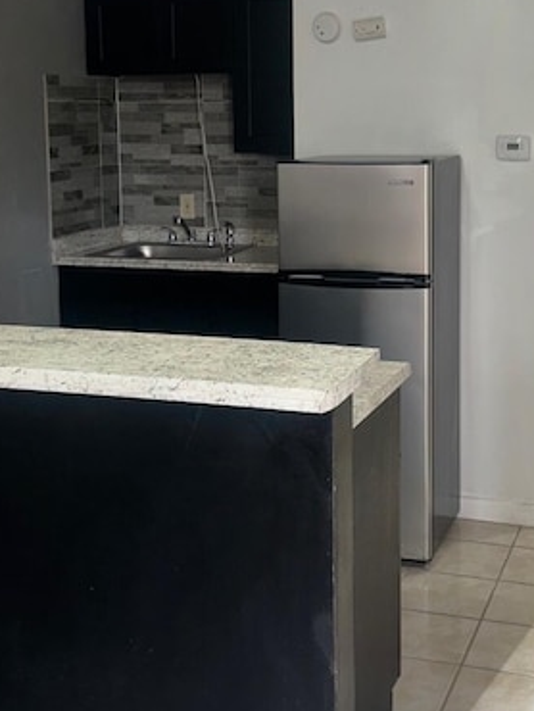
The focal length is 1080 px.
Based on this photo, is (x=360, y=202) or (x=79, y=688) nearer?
(x=79, y=688)

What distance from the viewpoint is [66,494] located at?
2.19 meters

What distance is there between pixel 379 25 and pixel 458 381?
1.30 metres

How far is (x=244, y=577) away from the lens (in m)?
2.10

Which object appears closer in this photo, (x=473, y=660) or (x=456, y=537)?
(x=473, y=660)

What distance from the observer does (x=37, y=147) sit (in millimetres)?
4673

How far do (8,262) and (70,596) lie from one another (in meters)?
2.50

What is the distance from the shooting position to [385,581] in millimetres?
2535

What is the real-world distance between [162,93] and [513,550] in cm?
281

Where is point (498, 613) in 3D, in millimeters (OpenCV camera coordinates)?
(698, 768, 3304)

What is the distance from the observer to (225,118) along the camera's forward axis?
5163 mm

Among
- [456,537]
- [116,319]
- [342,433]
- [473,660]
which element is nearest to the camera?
[342,433]

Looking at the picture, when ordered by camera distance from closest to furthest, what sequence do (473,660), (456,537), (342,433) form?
1. (342,433)
2. (473,660)
3. (456,537)

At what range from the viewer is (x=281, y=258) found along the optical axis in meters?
3.62

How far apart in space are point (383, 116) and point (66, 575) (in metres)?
2.16

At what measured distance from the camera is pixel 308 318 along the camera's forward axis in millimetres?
3620

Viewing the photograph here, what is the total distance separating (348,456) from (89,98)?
3.46 meters

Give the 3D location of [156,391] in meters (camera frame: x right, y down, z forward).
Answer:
(-0.19, 0.06, 1.95)

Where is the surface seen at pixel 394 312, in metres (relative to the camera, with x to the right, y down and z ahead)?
(0.42, -0.14, 3.51)

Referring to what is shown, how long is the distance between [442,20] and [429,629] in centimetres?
199

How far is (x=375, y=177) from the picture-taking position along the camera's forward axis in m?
3.42

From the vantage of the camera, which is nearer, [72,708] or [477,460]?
[72,708]

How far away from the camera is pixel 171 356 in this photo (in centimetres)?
209
